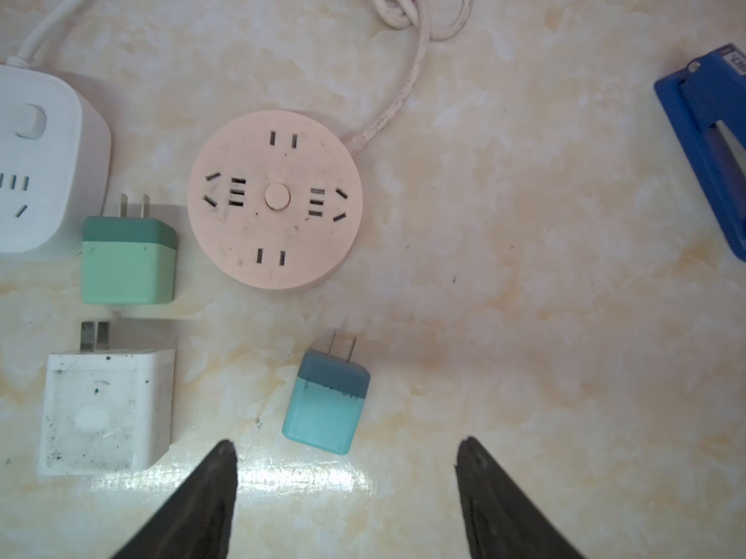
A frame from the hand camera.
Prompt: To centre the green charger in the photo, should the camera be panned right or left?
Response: left

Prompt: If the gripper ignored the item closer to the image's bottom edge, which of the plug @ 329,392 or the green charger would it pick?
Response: the green charger

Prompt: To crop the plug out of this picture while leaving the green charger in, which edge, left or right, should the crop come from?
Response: right

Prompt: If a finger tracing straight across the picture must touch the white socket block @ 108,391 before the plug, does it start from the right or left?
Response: left

